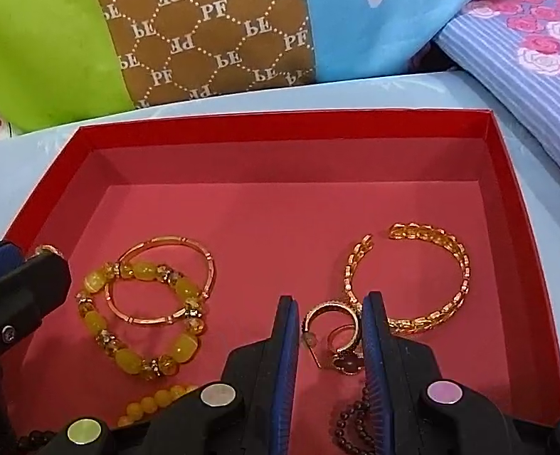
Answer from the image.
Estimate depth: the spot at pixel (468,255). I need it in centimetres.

19.2

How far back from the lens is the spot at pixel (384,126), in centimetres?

21.3

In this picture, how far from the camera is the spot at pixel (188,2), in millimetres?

261

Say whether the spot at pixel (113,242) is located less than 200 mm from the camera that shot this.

Nope.

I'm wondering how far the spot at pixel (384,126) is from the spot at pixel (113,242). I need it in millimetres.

166

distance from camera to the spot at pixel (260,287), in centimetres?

21.0

